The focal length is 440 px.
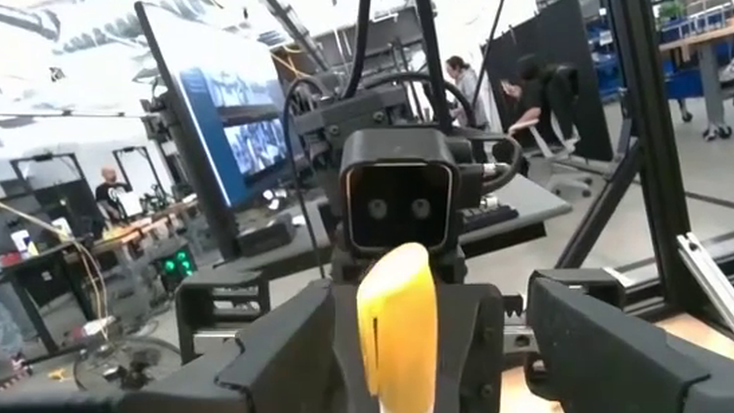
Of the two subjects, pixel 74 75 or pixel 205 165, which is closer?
pixel 205 165

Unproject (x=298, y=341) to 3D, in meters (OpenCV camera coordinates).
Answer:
(-0.012, 0.024, 0.078)

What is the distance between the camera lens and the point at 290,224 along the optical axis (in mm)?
1035

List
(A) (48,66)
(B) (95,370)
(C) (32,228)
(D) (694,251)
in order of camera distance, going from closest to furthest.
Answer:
(D) (694,251) → (B) (95,370) → (C) (32,228) → (A) (48,66)

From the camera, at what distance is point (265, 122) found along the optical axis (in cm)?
118.7

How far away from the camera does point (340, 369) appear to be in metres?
0.144

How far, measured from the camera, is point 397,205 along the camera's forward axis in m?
0.183

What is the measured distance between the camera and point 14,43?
4.488m

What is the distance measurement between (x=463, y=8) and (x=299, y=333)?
16.513 ft

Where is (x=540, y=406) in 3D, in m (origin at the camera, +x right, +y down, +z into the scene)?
(0.190, 0.220, 0.459)

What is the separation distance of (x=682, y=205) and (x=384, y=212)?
19.50 inches

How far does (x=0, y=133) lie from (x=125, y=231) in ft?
4.901

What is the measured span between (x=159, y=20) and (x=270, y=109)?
435 millimetres

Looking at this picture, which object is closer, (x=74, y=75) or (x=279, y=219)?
(x=279, y=219)

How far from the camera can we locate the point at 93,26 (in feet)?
14.667

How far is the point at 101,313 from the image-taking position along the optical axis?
13.583ft

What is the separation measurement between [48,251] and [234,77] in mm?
3799

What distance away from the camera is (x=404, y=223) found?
0.187 m

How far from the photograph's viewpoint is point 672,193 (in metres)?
0.504

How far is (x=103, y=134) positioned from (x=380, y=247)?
5617 mm

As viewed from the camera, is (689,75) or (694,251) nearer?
(694,251)

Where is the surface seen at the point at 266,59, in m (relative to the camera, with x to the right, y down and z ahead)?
(-0.301, -0.441, 1.335)

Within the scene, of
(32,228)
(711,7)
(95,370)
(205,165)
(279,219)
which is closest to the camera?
(205,165)
